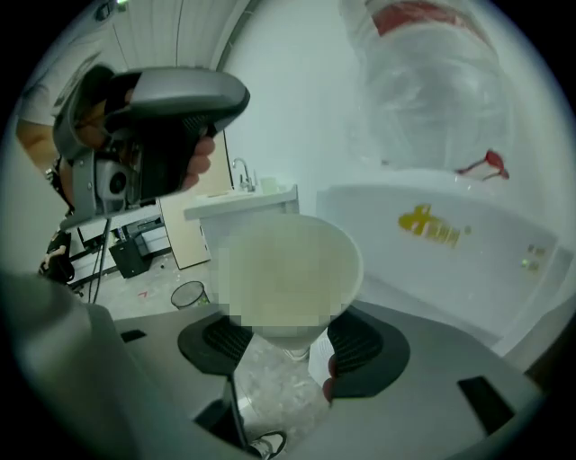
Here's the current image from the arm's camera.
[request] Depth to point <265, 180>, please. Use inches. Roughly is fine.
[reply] 24
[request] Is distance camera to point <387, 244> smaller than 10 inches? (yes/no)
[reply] yes
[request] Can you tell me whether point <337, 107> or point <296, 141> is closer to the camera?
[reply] point <337, 107>
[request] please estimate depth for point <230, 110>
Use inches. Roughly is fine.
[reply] 3
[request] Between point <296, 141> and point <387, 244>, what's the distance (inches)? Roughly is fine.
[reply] 23
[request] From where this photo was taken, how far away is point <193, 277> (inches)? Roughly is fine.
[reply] 48
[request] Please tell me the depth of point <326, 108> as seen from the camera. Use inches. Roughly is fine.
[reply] 15
